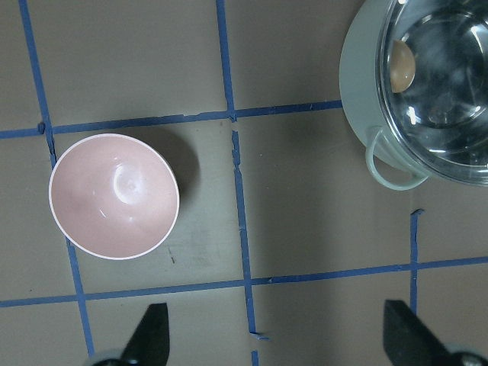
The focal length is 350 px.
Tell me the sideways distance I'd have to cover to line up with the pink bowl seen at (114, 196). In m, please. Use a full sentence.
The arm's lateral step to align the jaws with the pink bowl seen at (114, 196) is 0.19 metres left.
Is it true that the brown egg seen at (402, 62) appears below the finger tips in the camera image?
No.
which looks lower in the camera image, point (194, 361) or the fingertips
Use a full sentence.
Point (194, 361) is lower in the camera image.
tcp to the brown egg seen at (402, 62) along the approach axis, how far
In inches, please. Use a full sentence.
In the pointing direction, the distance still to close between the jaws and the brown egg seen at (402, 62) is 10 inches.
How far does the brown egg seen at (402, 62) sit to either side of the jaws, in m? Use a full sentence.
The left/right displacement of the brown egg seen at (402, 62) relative to the tool tip is 0.16 metres right.
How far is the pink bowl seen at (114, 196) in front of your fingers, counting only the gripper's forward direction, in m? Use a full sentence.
The pink bowl seen at (114, 196) lies ahead of the gripper tips, along the gripper axis, by 0.31 metres.
